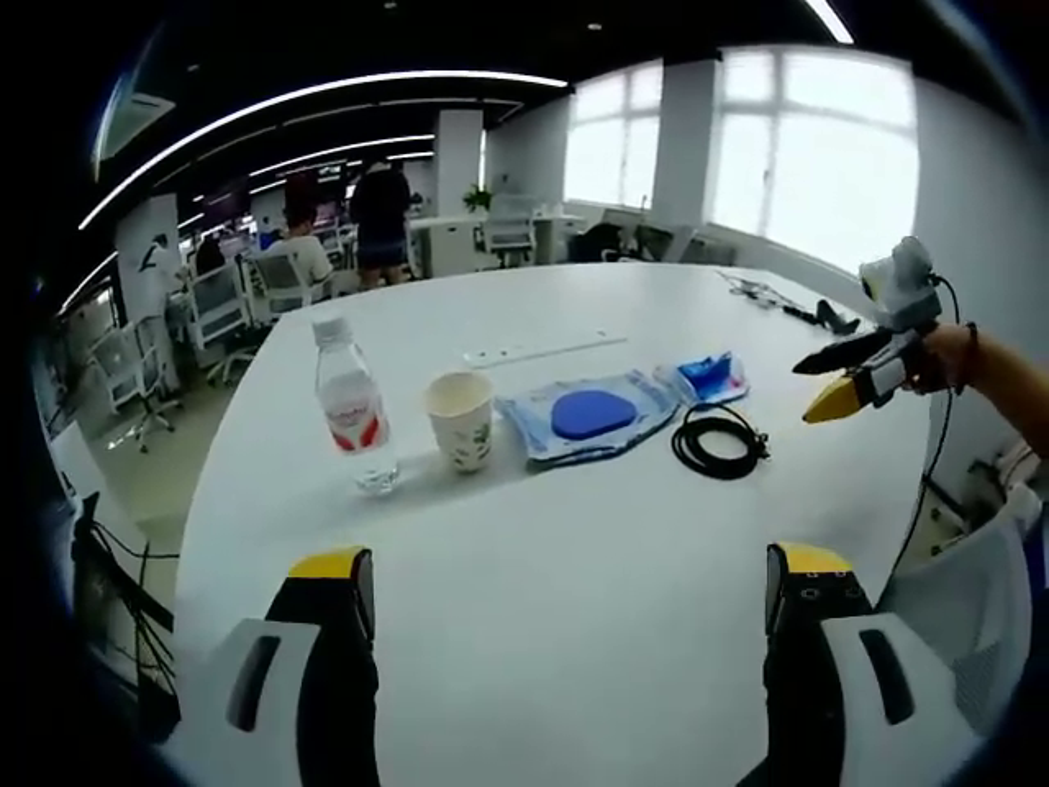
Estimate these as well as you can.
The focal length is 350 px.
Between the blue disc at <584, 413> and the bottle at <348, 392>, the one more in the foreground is the bottle.
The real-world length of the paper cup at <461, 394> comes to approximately 3.8 inches.
